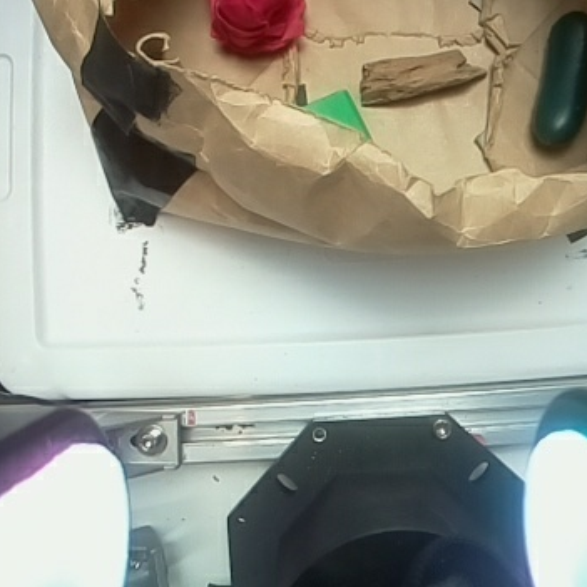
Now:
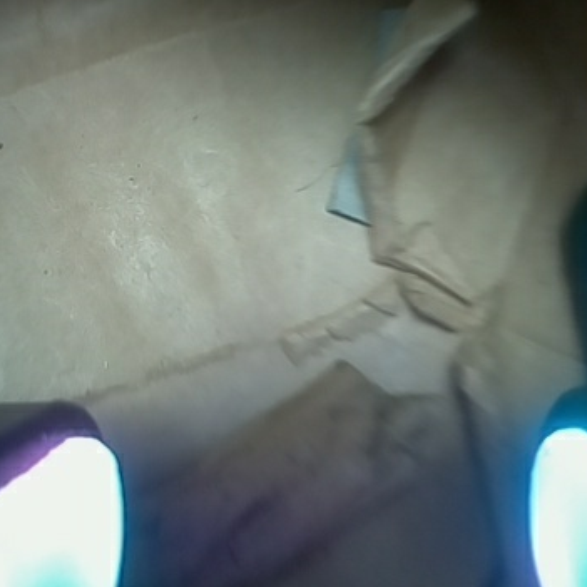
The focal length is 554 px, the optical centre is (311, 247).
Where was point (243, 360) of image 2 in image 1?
[423, 37]
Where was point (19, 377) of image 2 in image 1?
[352, 17]
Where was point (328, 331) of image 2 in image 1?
[454, 39]
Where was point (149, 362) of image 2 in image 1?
[393, 27]
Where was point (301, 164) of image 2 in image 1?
out of view
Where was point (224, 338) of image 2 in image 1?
[419, 29]
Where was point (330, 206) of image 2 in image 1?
[469, 0]
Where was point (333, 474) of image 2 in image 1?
[440, 78]
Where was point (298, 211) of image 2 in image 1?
out of view
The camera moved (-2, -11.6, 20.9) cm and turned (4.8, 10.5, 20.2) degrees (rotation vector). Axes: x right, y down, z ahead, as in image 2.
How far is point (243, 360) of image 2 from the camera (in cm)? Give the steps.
In image 1: (423, 37)
Lens distortion: small
Corrected for the turn = (423, 37) rotated by (-4.8, -10.5, -20.2) degrees = (252, 82)
Shift in y = 82 - 360 = -278 px
Pixels from centre = 82 - 247 = -165 px
Depth = (focal length * move down - pixels from centre * move ahead) / shift = (554 * (-11.6) - (-165) * 20.9) / (-278) = (-6426.4 - (-3448.5)) / (-278) = -2977.9 / (-278) = 10.7 cm
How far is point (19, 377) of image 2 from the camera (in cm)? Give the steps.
In image 1: (352, 17)
Lens distortion: too large to triangulate
Depth by eye: about 9.8 cm
